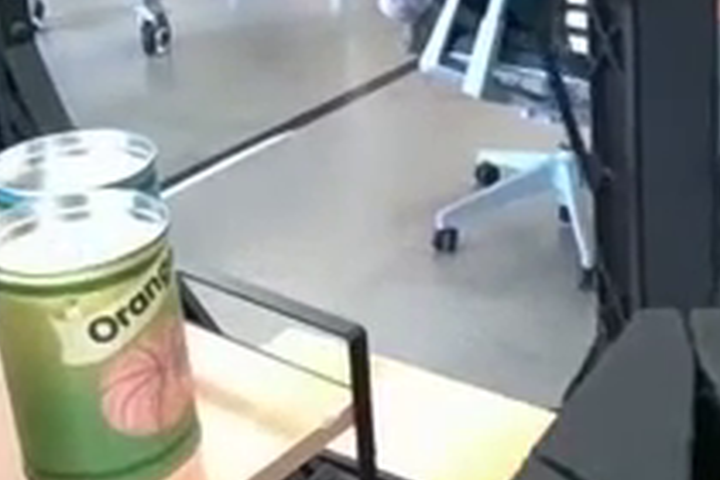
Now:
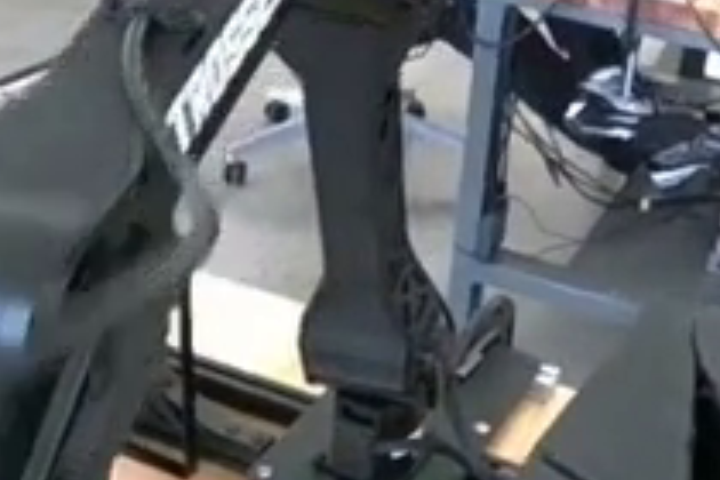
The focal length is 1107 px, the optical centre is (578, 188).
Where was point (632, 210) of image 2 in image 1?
out of view
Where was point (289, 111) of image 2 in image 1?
[500, 172]
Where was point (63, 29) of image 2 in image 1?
[284, 100]
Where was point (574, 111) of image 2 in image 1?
out of view
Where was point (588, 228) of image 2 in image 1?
out of view
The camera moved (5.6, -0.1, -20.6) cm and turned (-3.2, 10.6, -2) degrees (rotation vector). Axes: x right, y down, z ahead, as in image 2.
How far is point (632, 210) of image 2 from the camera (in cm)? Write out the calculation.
Same point in image 1: out of view, so can't triangulate
Depth ≈ 249.3 cm
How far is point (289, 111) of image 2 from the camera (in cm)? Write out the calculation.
Same point in image 1: (500, 172)
Lens distortion: small
Corrected for the turn = (500, 172) rotated by (3.2, -10.6, 2) degrees = (290, 102)
Disparity in y = 102 - 111 = -9 px, too small to triangulate
Depth ≈ 321.2 cm
